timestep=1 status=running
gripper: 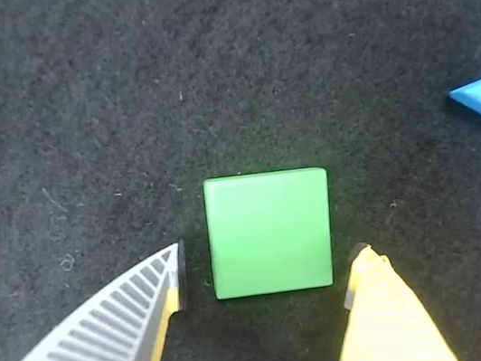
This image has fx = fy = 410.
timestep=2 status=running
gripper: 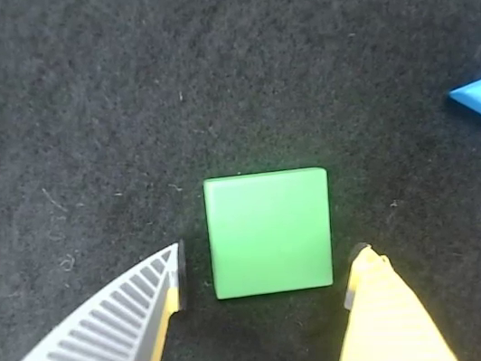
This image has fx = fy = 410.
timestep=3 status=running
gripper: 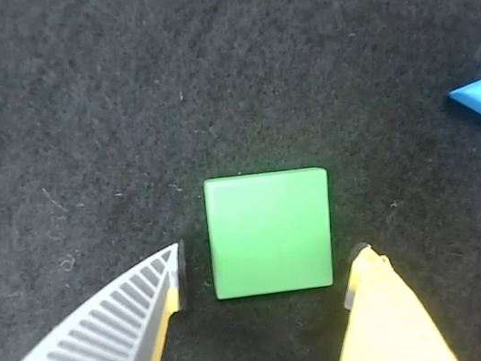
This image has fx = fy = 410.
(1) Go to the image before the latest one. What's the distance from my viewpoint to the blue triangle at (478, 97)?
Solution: 5.1in
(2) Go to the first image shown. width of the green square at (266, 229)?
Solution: 1.5in
